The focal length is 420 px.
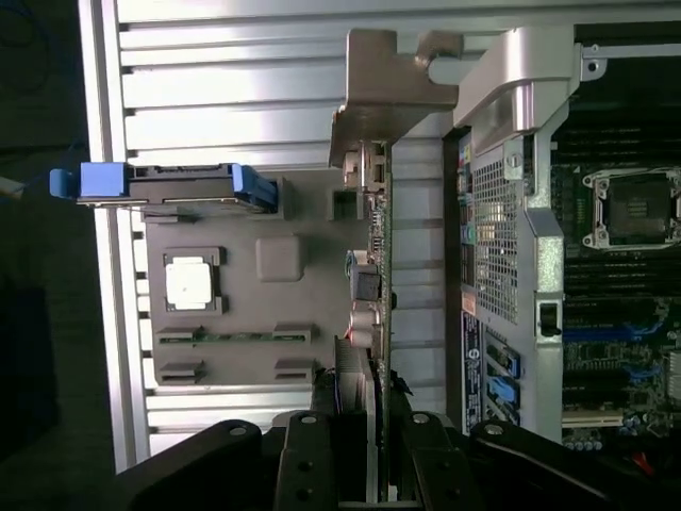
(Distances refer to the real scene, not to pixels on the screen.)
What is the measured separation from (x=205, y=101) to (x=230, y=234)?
0.431 ft

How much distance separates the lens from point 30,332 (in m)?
1.284

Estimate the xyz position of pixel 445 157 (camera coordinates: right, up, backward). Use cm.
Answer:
(9.8, 9.6, -38.7)

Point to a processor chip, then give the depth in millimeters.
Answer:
(192, 283), 394 millimeters

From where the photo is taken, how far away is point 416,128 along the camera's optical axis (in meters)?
0.402

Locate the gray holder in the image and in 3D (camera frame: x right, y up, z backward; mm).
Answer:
[254,308], at (-83, -47, -410)

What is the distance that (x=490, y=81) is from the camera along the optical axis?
0.262 metres

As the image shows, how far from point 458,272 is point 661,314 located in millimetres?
198

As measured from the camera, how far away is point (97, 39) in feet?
1.326

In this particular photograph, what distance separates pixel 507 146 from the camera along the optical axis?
25.4 centimetres

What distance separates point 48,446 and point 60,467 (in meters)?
0.078

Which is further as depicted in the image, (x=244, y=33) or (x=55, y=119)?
(x=55, y=119)

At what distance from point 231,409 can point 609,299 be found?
1.257ft

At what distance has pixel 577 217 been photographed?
387 mm

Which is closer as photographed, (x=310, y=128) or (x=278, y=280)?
(x=278, y=280)

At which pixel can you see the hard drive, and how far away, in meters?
(161, 182), 0.254 meters

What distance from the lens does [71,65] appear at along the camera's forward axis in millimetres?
1241

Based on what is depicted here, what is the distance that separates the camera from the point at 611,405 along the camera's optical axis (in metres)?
0.399

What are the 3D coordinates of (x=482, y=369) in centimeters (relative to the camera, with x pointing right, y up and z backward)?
(13.7, -10.5, -40.0)

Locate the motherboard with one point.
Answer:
(629, 277)

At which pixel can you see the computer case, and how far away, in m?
(512, 214), 0.272 m

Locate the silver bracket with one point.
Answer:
(388, 79)
